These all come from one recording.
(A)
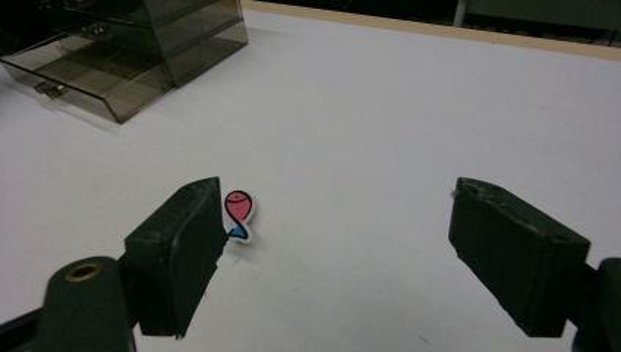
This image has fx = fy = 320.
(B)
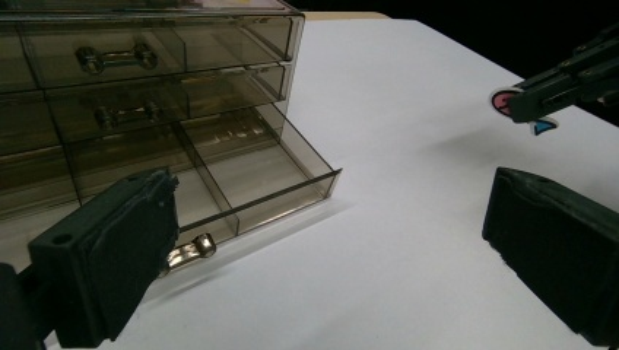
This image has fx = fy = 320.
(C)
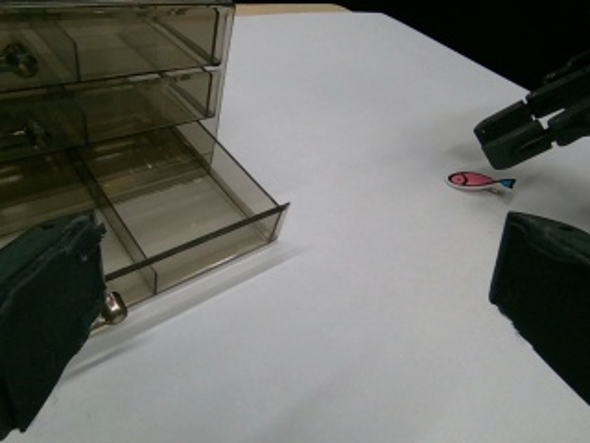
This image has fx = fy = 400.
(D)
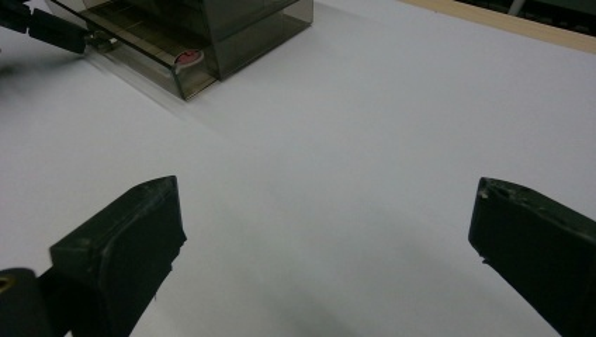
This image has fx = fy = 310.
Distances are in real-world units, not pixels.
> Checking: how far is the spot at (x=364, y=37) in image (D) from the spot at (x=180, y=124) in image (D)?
20.0 cm or so.
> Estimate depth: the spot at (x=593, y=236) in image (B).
The depth is 6.3 cm.
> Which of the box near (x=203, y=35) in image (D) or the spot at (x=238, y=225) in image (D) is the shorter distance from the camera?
The spot at (x=238, y=225) in image (D) is nearer the lens.
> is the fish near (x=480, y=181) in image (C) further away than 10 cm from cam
Yes.
